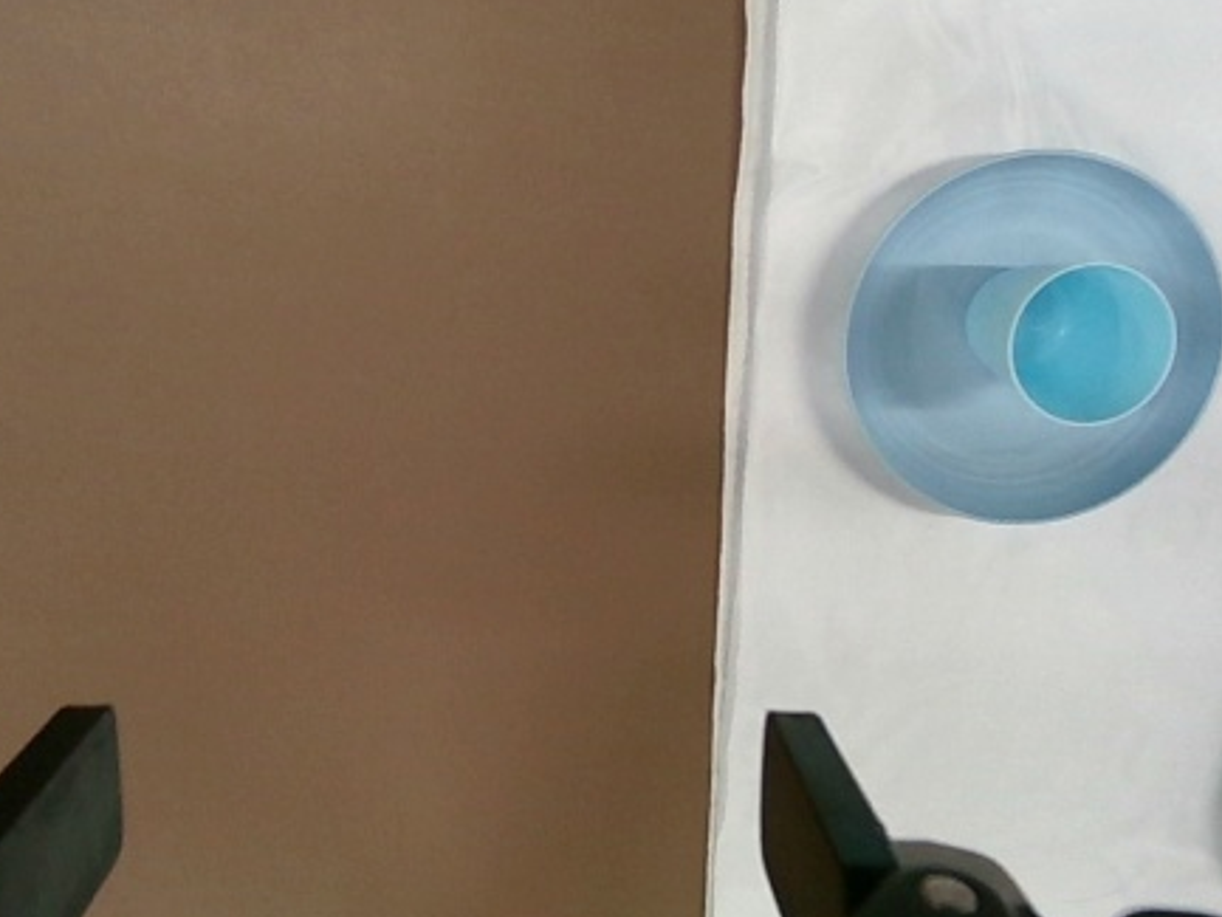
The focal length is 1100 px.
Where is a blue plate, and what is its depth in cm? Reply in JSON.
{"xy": [955, 433], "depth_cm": 59.2}
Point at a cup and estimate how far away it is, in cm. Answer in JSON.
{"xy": [1079, 337], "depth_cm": 54.9}
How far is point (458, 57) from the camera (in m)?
0.58
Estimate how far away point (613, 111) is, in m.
0.58
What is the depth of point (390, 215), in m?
0.59
